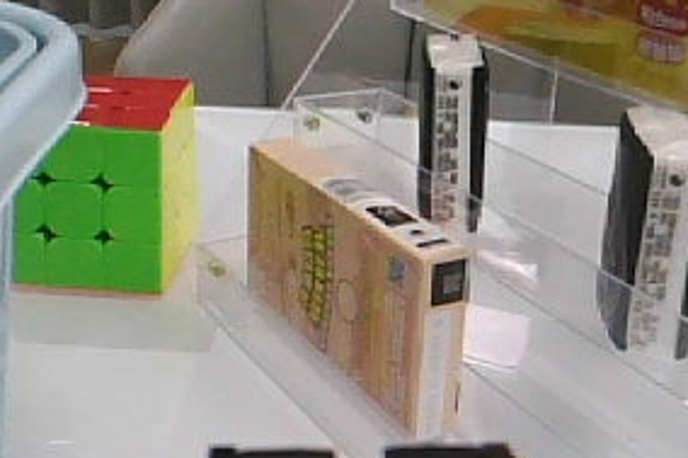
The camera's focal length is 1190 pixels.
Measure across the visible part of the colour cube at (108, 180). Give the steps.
Real size ≈ 11.6 cm
Edge pixels: (104, 288), (112, 75)
Apparent size = √((112 − 104)² + (288 − 75)²) = 213 px
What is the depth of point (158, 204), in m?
0.590
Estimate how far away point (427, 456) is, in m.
0.113
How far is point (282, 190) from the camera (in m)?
0.555
